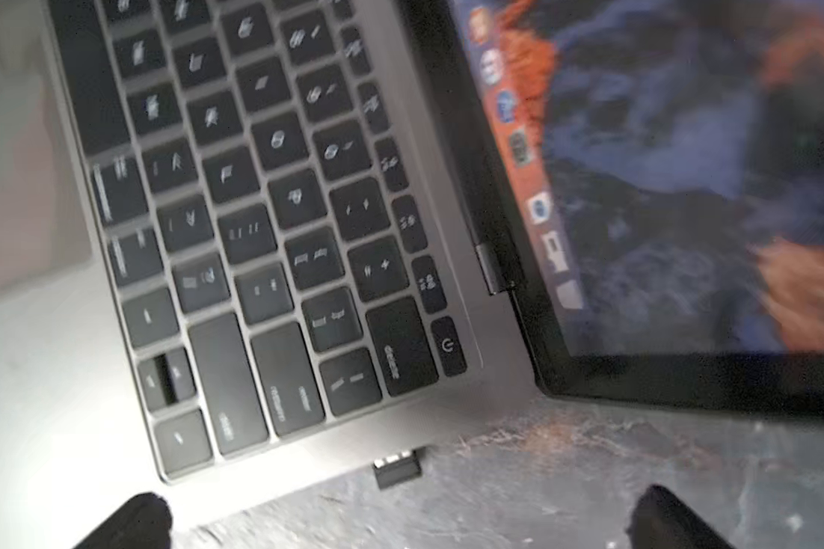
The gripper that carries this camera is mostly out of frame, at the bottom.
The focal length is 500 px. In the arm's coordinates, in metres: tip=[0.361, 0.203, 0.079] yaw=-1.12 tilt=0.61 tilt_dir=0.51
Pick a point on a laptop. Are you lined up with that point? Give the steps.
Laptop: pixel (328, 131)
Spot straight below the gripper: (410, 447)
Offset right in the image ≈ -0.029 m
Offset up in the image ≈ 0.097 m
Image right, in the arm's axes = (cos(yaw), sin(yaw)) = (cos(-1.12), sin(-1.12)) = (0.436, -0.900)
Image up, in the arm's axes = (-sin(yaw), cos(yaw)) = (0.900, 0.436)
Move = offset right × image right + offset up × image up = -0.029 × (0.436, -0.900) + 0.097 × (0.900, 0.436) = (0.075, 0.068) m
Target = tip + move = (0.361, 0.203) + (0.075, 0.068) = (0.436, 0.271) m
Length of the move = √(0.075² + 0.068²) = 0.101 m
Lined up (within 0.02 m)? 0.101 ≥ 0.02, so no
